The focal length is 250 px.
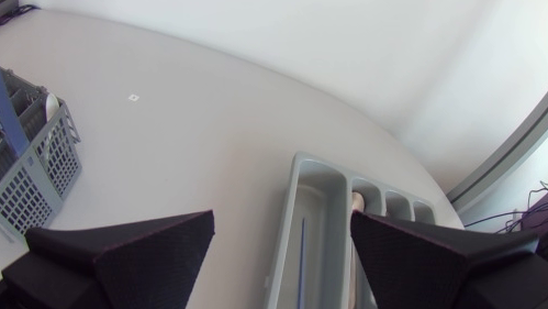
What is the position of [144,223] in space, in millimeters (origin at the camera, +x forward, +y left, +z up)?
(68, 40, -21)

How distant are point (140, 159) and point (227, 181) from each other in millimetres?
134

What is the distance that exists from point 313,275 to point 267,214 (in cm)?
10.5

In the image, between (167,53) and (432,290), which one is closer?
(432,290)

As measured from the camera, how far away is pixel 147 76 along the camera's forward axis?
44.1 cm

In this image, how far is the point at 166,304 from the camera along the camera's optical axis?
64mm

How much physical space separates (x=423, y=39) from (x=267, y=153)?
47.1cm

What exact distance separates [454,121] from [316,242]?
61.1cm

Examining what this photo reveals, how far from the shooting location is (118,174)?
296 millimetres

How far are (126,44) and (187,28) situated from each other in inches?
6.51

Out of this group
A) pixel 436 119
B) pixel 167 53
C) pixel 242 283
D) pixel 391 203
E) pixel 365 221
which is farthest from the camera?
pixel 436 119

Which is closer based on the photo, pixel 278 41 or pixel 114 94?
pixel 114 94

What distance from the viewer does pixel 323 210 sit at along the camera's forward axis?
37.3cm

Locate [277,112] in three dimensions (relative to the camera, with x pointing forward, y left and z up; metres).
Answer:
(0.502, -0.006, 0.085)

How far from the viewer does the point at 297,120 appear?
0.508 m

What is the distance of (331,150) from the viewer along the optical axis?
0.485 m

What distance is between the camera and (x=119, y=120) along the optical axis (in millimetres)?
351

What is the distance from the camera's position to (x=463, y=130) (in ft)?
2.062

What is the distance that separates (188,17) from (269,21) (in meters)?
0.213

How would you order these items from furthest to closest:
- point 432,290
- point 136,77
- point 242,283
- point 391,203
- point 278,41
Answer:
point 278,41, point 136,77, point 391,203, point 242,283, point 432,290

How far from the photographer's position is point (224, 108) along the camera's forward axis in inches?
17.98

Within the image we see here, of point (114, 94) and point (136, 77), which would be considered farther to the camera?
point (136, 77)

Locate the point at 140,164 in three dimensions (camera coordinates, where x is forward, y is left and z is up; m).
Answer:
(0.319, 0.191, -0.014)
